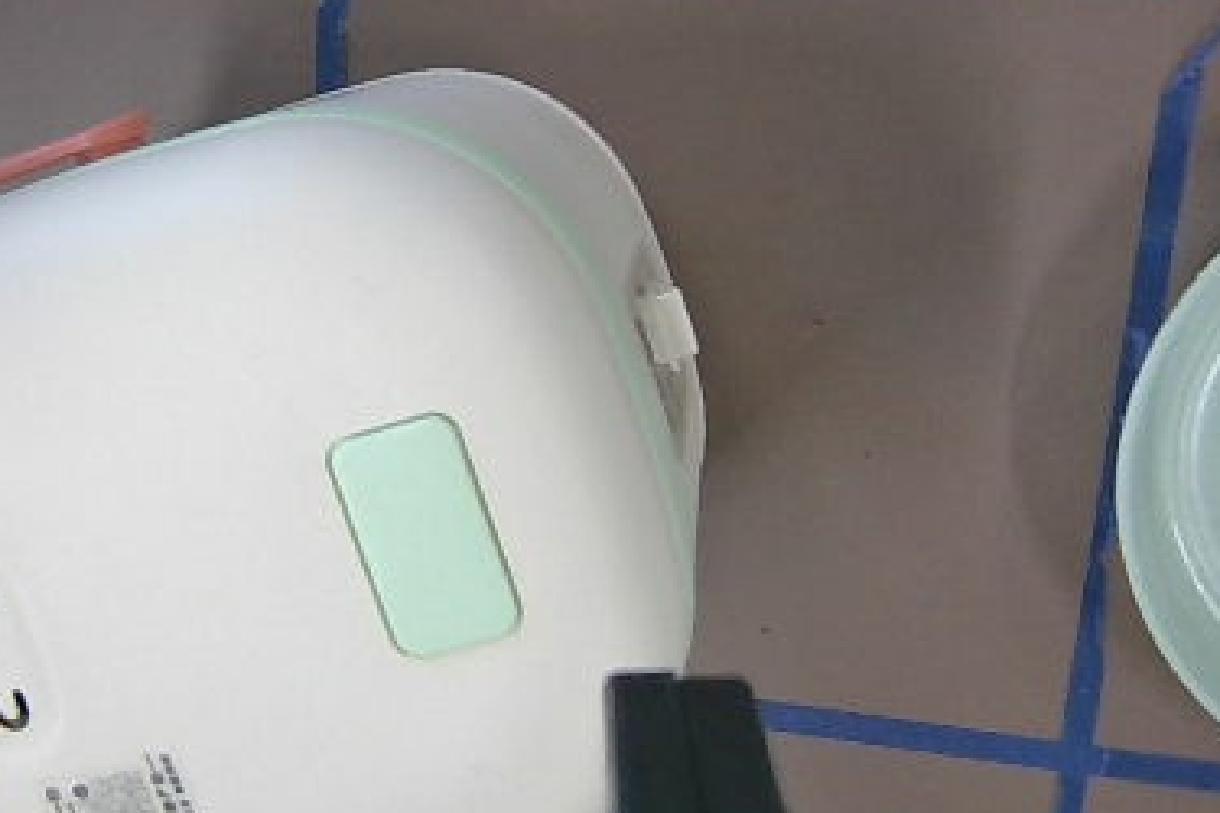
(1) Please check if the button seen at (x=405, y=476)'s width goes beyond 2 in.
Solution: no
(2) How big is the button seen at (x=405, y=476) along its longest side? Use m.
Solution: 0.044 m
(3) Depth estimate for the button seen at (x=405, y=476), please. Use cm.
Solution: 27.7 cm
